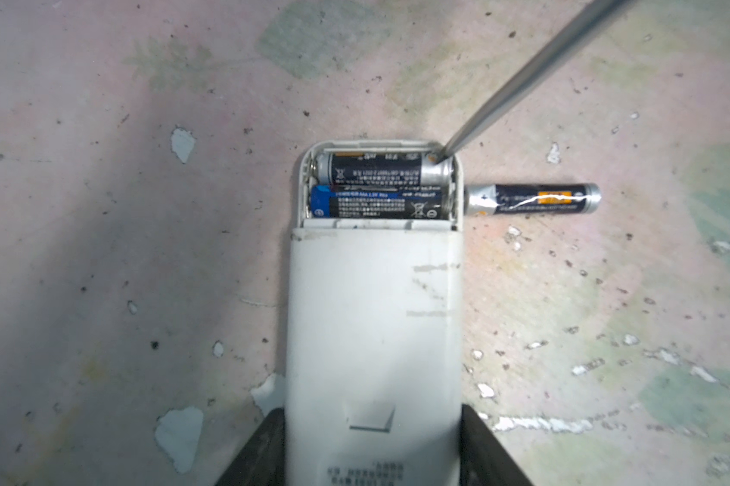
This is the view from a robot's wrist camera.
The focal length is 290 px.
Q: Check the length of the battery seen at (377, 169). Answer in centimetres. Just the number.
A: 4.4
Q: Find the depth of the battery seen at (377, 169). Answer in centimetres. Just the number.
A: 9.2
